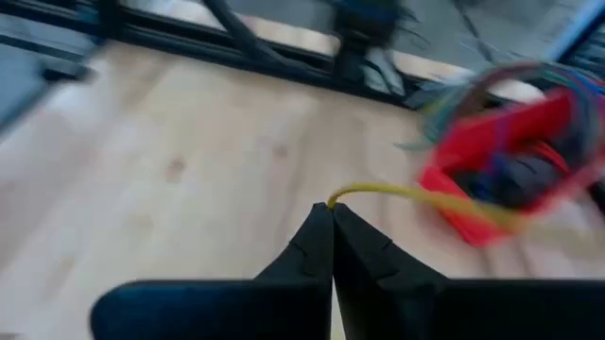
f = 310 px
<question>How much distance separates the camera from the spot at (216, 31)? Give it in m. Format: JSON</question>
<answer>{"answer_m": 0.51}</answer>
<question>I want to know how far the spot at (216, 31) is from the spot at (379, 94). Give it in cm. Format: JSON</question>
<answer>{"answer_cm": 29}</answer>
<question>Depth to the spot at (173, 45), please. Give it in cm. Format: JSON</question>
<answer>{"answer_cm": 48}</answer>
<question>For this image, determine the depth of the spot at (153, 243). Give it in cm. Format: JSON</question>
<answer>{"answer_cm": 28}</answer>
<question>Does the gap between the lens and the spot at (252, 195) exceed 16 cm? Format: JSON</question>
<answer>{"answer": true}</answer>
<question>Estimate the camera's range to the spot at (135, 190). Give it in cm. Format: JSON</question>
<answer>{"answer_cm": 32}</answer>
